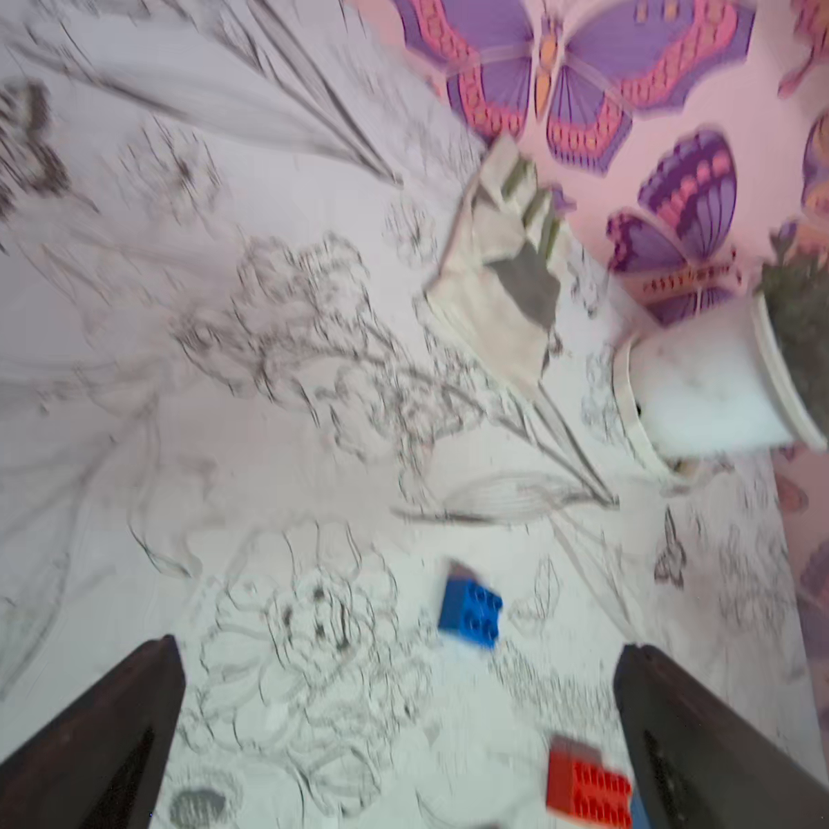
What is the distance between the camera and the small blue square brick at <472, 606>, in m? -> 0.287 m
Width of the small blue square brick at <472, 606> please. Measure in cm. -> 3.5 cm
